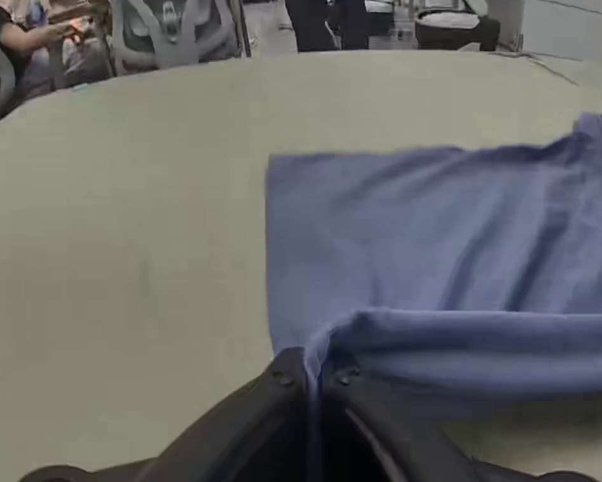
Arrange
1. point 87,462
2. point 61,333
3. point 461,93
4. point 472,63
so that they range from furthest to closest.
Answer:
1. point 472,63
2. point 461,93
3. point 61,333
4. point 87,462

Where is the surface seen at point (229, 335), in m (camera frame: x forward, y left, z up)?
(0.259, 0.053, -0.070)

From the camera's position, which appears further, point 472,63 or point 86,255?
point 472,63

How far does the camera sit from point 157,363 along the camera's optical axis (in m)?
0.244

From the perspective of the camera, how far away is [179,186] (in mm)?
417

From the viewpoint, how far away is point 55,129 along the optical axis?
2.105ft

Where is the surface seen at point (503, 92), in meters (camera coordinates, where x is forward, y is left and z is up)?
(0.599, -0.403, 0.287)

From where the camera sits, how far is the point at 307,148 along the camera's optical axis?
0.459m

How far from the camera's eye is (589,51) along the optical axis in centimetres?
224.2

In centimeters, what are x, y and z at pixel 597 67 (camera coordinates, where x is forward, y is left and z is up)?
(77.8, -93.3, 51.2)

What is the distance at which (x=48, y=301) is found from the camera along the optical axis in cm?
29.0

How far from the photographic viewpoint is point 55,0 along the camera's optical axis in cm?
149.9

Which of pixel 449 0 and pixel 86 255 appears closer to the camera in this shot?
pixel 86 255

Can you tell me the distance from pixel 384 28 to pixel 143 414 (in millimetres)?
3820

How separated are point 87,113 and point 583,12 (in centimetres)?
363.5

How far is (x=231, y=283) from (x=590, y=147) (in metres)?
0.498

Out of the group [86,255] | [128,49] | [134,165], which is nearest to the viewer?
[86,255]

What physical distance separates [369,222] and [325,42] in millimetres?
1629

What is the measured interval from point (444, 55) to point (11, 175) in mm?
1038

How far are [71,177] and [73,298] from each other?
264 millimetres

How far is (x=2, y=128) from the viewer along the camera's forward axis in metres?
0.733

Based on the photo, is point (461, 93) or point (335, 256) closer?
point (335, 256)

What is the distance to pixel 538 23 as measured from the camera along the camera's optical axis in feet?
7.342
